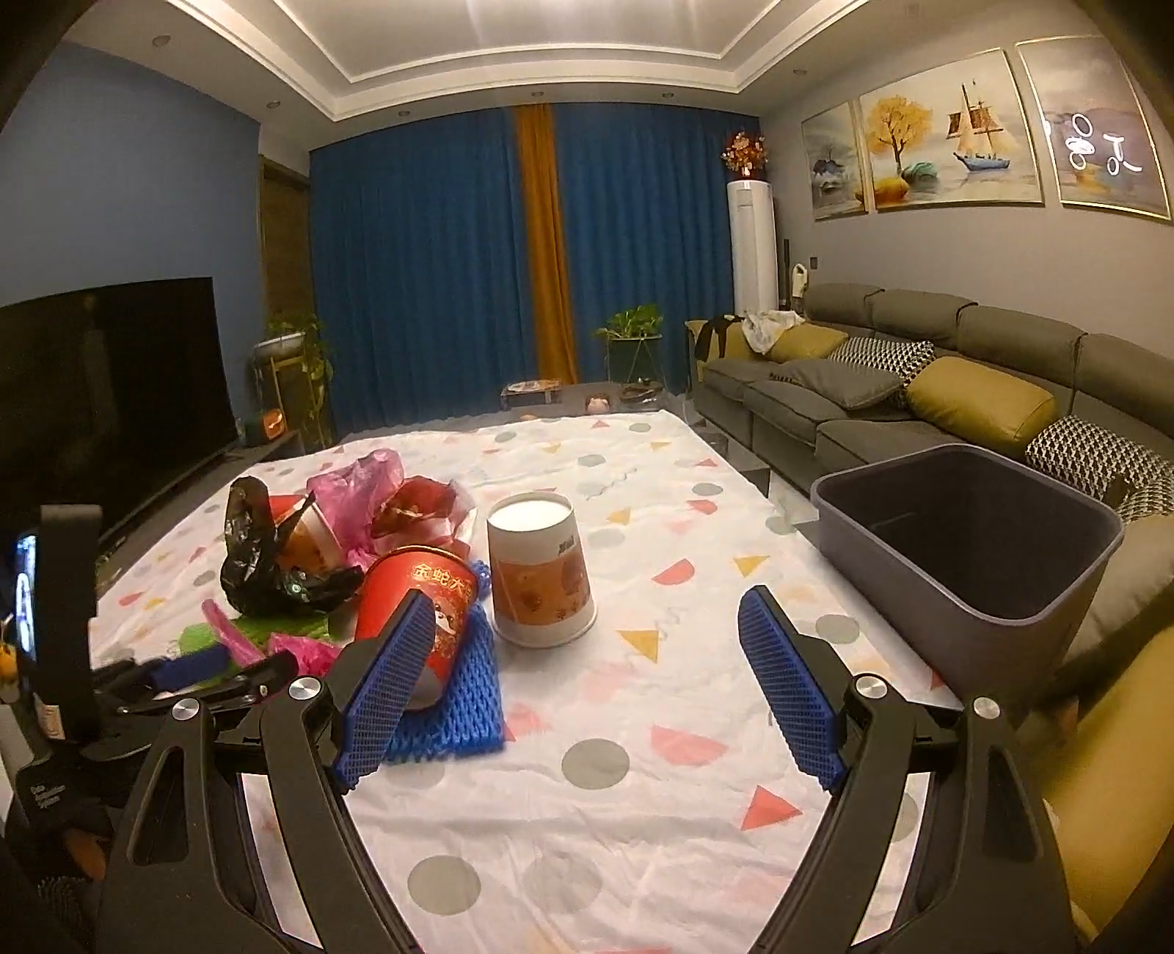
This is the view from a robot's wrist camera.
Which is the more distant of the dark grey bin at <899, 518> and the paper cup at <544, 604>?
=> The dark grey bin.
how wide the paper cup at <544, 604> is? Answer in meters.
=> ~0.056 m.
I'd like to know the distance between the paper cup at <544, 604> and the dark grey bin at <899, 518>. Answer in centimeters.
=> ~34.7 cm.
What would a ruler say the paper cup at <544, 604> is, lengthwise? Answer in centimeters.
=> ~9.8 cm.
